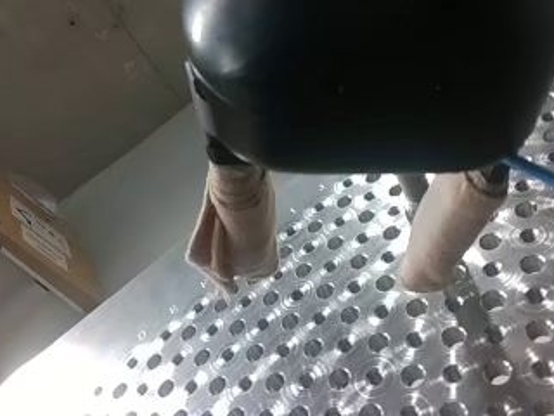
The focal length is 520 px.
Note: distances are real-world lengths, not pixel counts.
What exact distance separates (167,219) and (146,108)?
30.33 inches

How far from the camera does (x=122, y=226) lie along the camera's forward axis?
1.876 meters

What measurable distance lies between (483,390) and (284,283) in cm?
10.6

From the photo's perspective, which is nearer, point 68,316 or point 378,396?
point 378,396

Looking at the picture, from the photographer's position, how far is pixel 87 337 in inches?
11.65

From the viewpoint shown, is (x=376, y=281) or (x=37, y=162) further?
(x=37, y=162)

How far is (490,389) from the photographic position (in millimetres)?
162

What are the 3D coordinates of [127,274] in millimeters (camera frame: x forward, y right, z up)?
(1637, -454, -204)

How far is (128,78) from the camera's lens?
7.454 feet

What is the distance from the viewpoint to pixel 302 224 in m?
0.271

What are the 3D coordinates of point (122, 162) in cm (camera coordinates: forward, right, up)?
(230.3, -65.5, 19.4)

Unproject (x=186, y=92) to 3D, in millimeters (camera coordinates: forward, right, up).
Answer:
(2408, -403, 514)

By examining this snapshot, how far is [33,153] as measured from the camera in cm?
219.7

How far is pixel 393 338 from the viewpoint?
7.64 inches

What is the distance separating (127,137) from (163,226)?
760 mm

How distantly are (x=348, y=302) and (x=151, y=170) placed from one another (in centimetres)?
195.6

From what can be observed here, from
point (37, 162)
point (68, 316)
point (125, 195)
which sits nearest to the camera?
point (68, 316)

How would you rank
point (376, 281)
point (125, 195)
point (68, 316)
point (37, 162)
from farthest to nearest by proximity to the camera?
point (37, 162), point (125, 195), point (68, 316), point (376, 281)

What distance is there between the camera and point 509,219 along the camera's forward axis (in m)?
0.206

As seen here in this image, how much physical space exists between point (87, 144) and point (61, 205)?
277 mm

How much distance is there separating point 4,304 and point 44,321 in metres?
0.108

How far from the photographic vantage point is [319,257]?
0.247 metres

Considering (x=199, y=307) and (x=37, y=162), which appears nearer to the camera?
(x=199, y=307)
